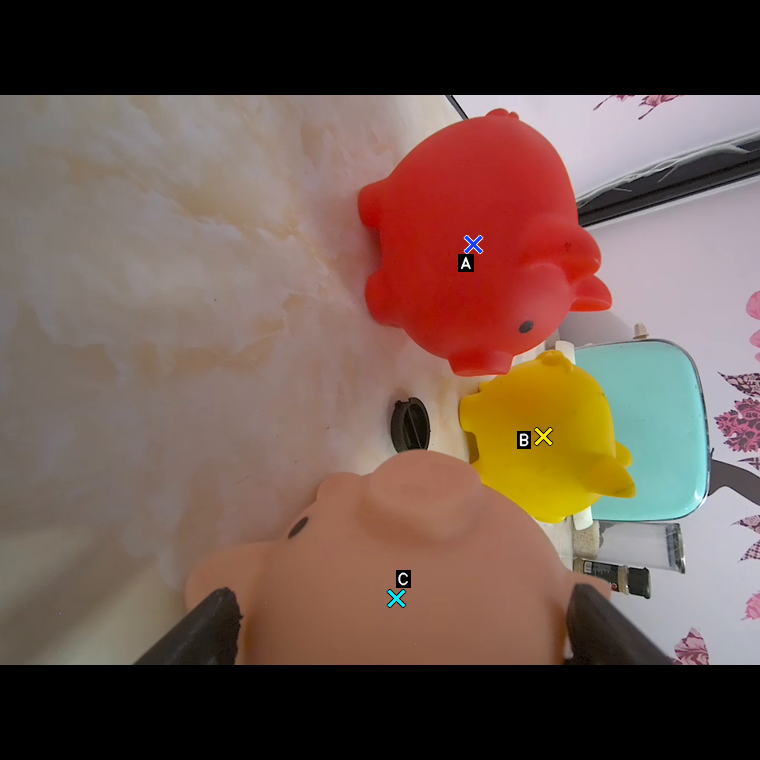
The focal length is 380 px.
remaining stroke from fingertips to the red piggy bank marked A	11.3 cm
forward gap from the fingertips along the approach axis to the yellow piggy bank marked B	15.9 cm
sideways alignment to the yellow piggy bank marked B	right by 10.1 cm
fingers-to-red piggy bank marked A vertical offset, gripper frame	up by 6.9 cm
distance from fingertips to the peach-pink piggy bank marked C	1.2 cm
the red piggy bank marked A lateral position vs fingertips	right by 3.4 cm
